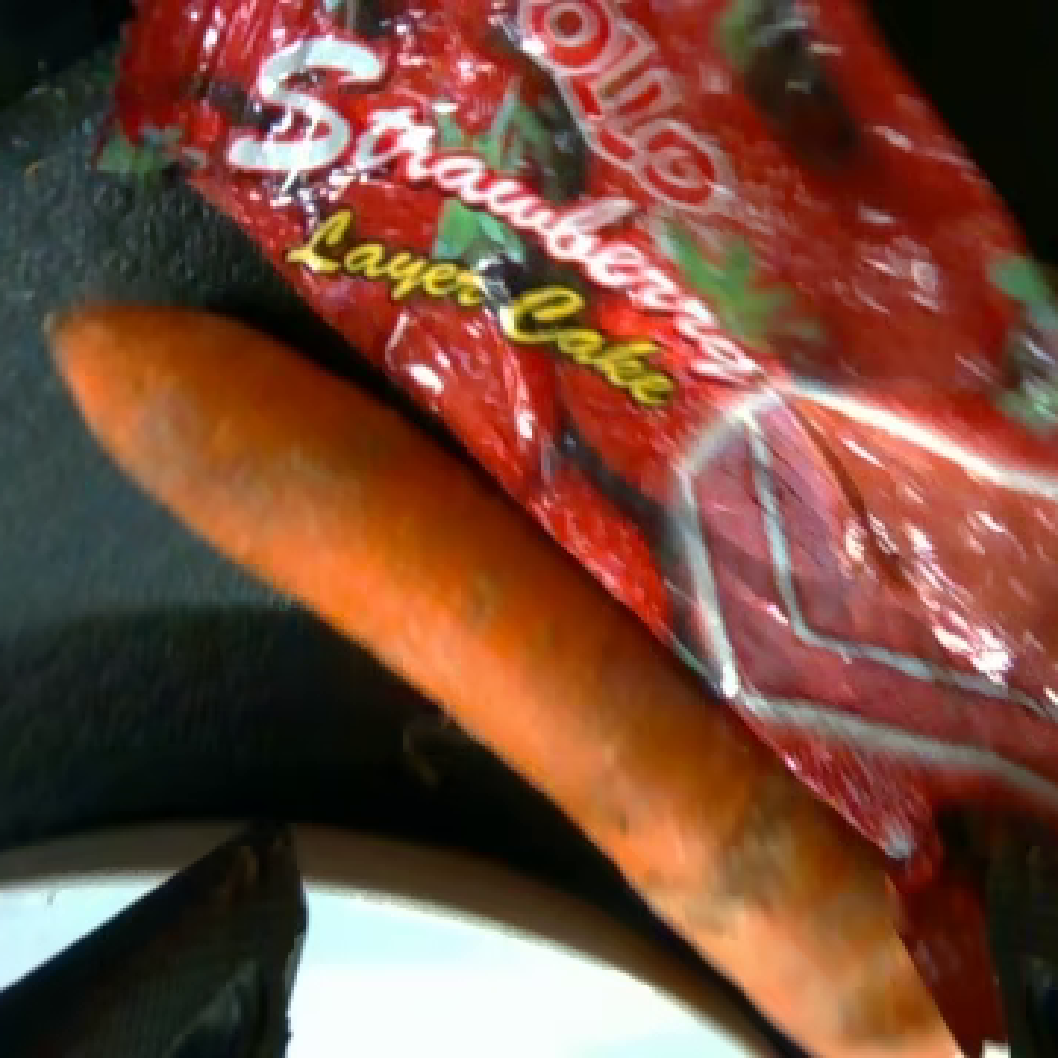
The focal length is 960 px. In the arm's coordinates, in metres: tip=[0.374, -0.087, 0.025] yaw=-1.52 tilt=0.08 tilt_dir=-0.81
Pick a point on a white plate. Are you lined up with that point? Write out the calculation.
White plate: pixel (462, 965)
Going straight down, the gripper lands at: (638, 825)
Gap right in the picture ≈ -0.024 m
Gap up in the picture ≈ -0.044 m
Picture right, in the arm's axes = (cos(yaw), sin(yaw)) = (cos(-1.52), sin(-1.52)) = (0.051, -0.999)
Picture up, in the arm's axes = (-sin(yaw), cos(yaw)) = (0.999, 0.051)
Move = gap right × picture right + gap up × picture up = -0.024 × (0.051, -0.999) + (-0.044) × (0.999, 0.051) = (-0.045, 0.022) m
Goal = tip + move = (0.374, -0.087) + (-0.045, 0.022) = (0.329, -0.065) m
Distance to move = √((-0.045)² + 0.022²) = 0.050 m
Lined up (within 0.02 m)? 0.050 ≥ 0.02, so no
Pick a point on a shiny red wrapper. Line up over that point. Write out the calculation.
Shiny red wrapper: pixel (627, 210)
Going straight down, the gripper lands at: (638, 825)
Gap right in the picture ≈ -0.001 m
Gap up in the picture ≈ 0.061 m
Picture right, in the arm's axes = (cos(yaw), sin(yaw)) = (cos(-1.52), sin(-1.52)) = (0.051, -0.999)
Picture up, in the arm's axes = (-sin(yaw), cos(yaw)) = (0.999, 0.051)
Move = gap right × picture right + gap up × picture up = -0.001 × (0.051, -0.999) + 0.061 × (0.999, 0.051) = (0.061, 0.004) m
Goal = tip + move = (0.374, -0.087) + (0.061, 0.004) = (0.435, -0.083) m
Distance to move = √(0.061² + 0.004²) = 0.061 m
Lined up before the move (within 0.02 m)? 0.061 ≥ 0.02, so no
